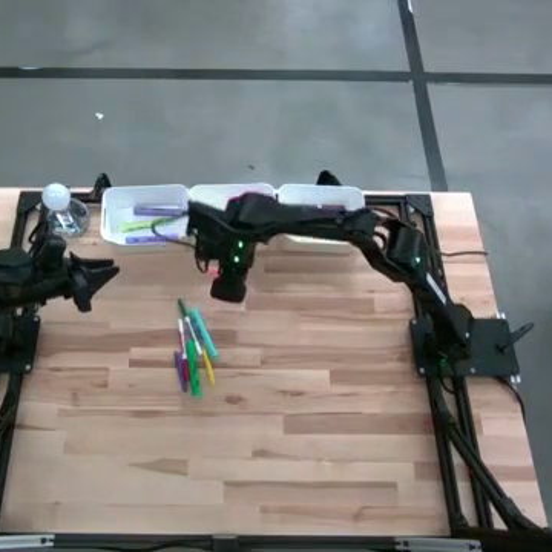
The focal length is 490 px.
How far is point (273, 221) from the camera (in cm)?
78.6
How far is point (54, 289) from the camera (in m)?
0.822
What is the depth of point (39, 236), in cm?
83.2
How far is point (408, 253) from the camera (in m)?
0.746
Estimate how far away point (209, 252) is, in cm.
93.8
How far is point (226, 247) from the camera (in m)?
0.920
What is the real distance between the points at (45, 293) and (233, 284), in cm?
34.4
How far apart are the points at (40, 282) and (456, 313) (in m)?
0.741
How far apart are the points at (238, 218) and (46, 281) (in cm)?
33.5
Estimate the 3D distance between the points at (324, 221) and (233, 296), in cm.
25.1
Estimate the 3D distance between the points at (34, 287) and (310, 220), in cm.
46.2
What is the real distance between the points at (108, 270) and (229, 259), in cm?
23.1
